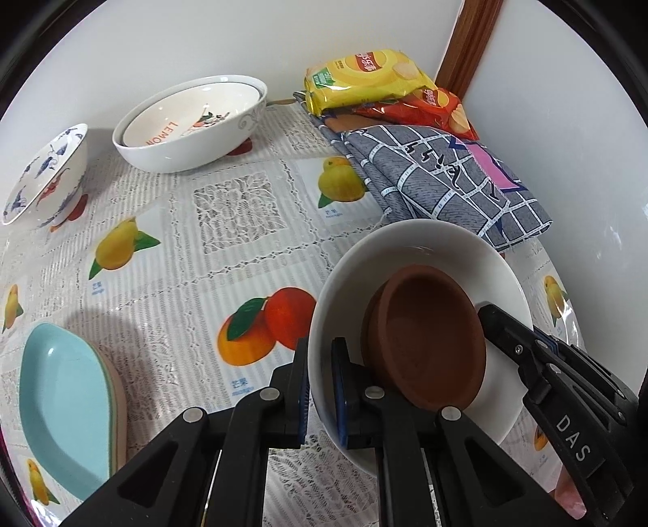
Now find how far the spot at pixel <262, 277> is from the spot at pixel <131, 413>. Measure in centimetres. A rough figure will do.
The distance is about 16 centimetres.
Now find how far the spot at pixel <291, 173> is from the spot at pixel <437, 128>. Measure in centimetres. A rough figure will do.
The distance is about 25 centimetres.
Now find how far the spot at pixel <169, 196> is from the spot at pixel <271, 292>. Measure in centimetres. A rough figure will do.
The distance is about 15 centimetres.
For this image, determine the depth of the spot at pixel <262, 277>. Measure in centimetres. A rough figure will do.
It's roughly 20 centimetres from the lens.
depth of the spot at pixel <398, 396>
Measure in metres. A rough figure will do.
I'd say 0.08 metres.
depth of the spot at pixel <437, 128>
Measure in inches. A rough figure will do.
Maybe 12 inches.
